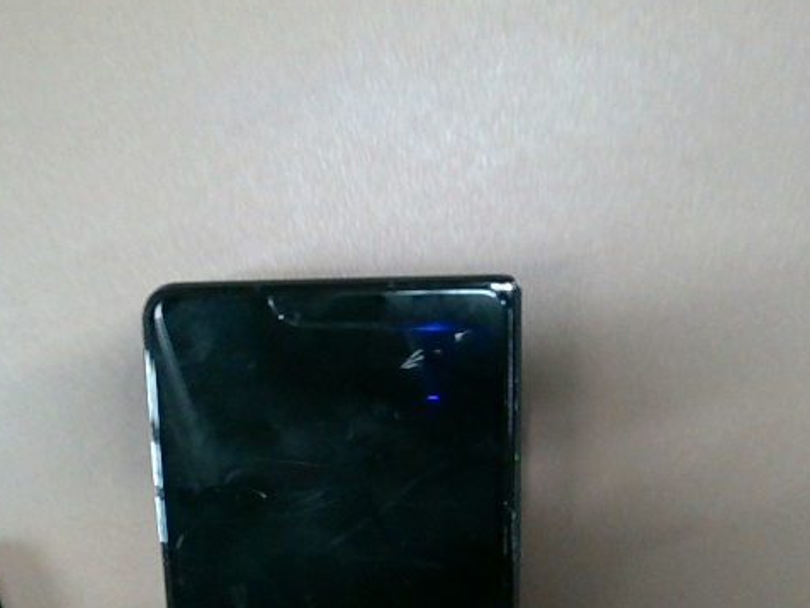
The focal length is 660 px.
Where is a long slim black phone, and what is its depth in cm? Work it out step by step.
Position in the image: (335, 418)
Edge pixels: (162, 538), (515, 538)
Size in the image = 515 - 162 = 353 px
Physical size ~ 6.8 cm
Depth = focal length * physical size / size in the image = 660 * 6.8 / 353 = 12.7 cm
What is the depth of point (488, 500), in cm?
12.3
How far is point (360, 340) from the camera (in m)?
0.12
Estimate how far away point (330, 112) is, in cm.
12.5
